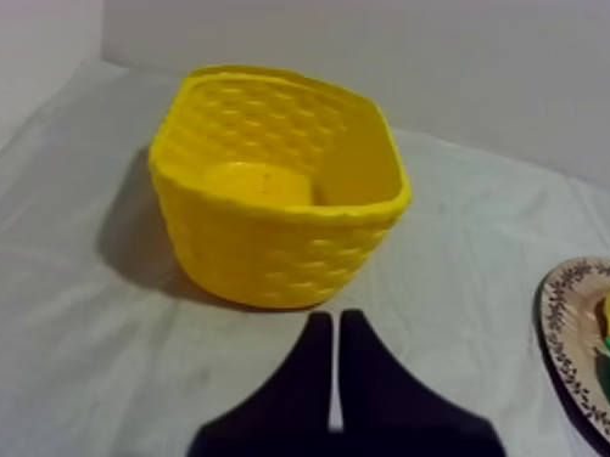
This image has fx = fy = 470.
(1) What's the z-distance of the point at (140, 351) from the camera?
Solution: around 313 mm
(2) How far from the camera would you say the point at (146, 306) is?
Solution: around 345 mm
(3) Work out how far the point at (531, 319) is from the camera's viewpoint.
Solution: around 423 mm
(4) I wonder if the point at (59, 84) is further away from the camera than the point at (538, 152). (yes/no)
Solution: no
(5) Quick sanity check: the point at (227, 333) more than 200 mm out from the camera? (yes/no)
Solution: yes
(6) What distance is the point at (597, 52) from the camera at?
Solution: around 584 mm
